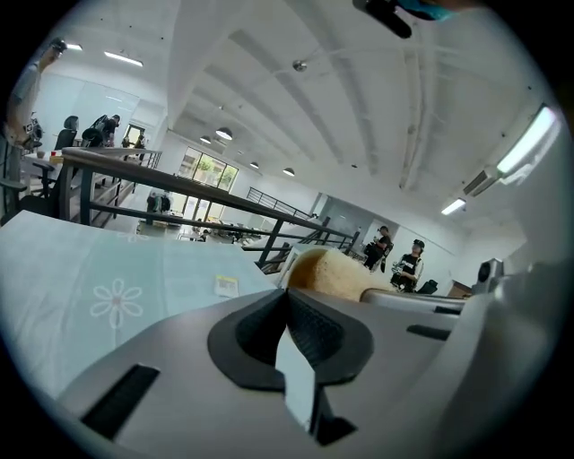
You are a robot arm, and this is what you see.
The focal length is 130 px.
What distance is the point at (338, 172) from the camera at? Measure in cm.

517.5 cm

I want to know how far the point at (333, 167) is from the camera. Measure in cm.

528.5 cm

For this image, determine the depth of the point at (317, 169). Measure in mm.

5660 mm

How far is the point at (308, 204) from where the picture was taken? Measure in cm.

589.3 cm

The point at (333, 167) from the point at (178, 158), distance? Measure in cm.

641.7 cm

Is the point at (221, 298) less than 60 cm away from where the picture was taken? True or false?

True

